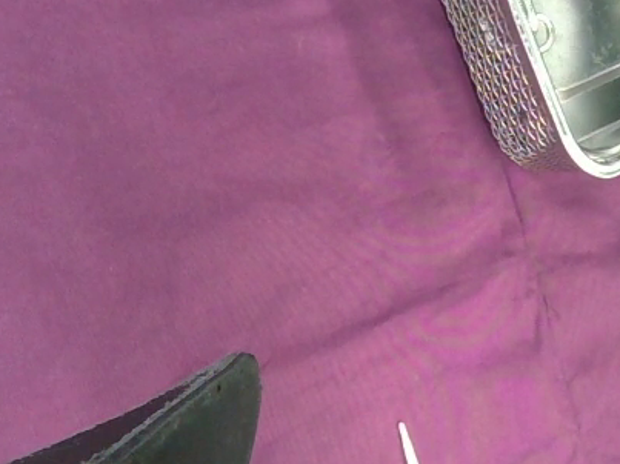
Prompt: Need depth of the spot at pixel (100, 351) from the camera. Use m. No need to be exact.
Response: The depth is 0.30 m.

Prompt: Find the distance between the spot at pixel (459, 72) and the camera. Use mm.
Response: The camera is 343 mm from the spot at pixel (459, 72).

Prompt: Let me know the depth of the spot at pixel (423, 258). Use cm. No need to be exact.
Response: It's about 34 cm away.

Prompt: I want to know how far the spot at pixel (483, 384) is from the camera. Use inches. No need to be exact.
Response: It's 14 in away.

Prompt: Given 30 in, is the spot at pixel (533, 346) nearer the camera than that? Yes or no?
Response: yes

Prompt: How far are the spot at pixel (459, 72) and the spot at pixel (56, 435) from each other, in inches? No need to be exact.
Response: Close to 10 in.

